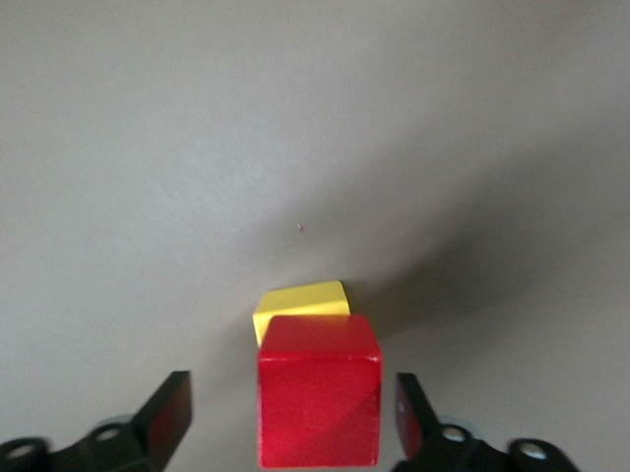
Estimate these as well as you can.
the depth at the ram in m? I don't see the ram anywhere in the frame.
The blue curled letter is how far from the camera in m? This image doesn't seem to have a blue curled letter in it.
